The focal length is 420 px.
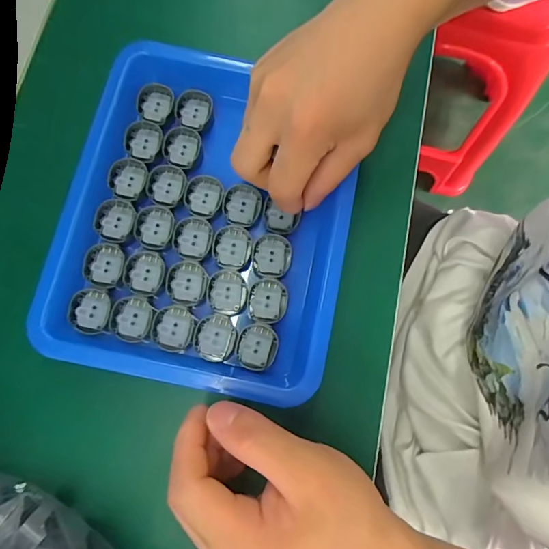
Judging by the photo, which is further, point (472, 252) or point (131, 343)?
point (472, 252)

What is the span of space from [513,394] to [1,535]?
0.32 m

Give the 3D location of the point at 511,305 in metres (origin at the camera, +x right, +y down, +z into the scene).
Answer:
(0.166, 0.022, 0.291)

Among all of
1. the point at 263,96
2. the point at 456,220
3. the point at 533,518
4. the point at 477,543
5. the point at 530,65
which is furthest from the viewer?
the point at 530,65

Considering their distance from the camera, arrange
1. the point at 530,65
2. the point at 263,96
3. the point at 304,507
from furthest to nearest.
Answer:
the point at 530,65 → the point at 263,96 → the point at 304,507

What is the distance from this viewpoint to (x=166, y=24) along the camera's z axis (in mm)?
509

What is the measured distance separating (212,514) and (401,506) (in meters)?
0.28

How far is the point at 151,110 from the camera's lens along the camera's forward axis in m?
0.29

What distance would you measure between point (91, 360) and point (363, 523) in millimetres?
169

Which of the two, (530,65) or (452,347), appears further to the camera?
(530,65)

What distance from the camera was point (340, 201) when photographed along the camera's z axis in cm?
26.7

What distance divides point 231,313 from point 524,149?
107.0 cm

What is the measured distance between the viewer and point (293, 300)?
0.27 m

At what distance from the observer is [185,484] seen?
182mm

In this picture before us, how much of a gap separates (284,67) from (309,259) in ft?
0.37

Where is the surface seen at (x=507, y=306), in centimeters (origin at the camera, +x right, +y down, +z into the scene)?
(16.5, 2.3, 29.5)

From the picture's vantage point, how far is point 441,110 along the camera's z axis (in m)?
1.07

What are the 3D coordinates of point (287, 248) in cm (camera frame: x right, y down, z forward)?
(0.9, -1.7, 27.5)

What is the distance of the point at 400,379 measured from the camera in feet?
1.28

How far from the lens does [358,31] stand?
0.21m

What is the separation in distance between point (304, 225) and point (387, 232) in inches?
2.93

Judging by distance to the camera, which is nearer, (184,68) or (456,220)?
(184,68)

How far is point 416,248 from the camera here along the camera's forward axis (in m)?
0.46
